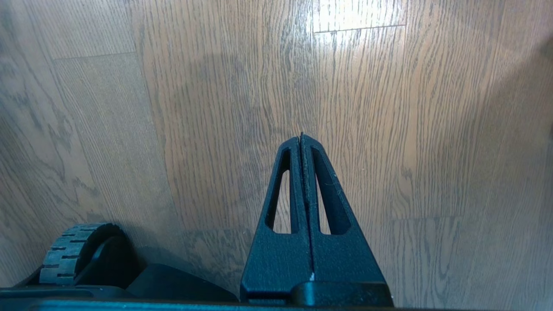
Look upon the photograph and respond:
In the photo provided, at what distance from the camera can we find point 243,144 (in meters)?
0.438

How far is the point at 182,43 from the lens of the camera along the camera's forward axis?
0.386 m

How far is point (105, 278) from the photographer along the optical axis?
1.449 ft

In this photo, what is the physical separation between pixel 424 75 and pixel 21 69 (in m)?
0.585

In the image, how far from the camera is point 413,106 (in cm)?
40.9

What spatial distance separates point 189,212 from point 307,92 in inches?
11.29

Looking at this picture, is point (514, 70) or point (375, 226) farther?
point (375, 226)

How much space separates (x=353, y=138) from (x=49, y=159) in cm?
49.6

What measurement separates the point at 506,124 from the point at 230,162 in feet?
1.407

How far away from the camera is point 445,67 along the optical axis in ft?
1.278

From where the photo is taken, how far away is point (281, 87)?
0.404 m

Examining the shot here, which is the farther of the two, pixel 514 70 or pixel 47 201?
pixel 47 201

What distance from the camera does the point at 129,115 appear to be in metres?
0.428

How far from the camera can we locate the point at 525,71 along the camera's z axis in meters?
0.391

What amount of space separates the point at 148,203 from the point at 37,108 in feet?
0.727

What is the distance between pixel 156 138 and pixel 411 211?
0.440m

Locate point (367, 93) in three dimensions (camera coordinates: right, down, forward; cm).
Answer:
(13.1, -9.1, 40.4)

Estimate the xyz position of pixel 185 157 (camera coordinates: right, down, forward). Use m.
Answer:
(-0.149, 0.002, 0.450)

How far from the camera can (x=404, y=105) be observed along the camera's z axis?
1.342 ft

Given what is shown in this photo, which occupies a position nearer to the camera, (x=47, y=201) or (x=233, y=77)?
(x=233, y=77)

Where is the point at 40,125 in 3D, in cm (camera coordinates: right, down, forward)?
(-37.6, -5.0, 43.9)
